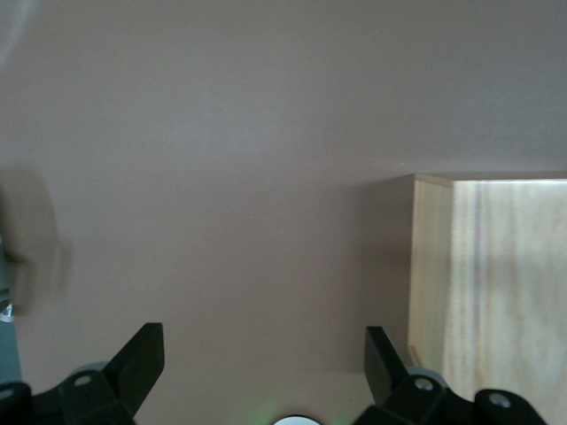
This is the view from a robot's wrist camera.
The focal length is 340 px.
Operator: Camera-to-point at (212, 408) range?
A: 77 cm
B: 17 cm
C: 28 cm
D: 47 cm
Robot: A
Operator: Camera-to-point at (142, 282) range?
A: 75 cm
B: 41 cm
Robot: A
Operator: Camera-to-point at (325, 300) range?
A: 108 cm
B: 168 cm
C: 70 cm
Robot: C
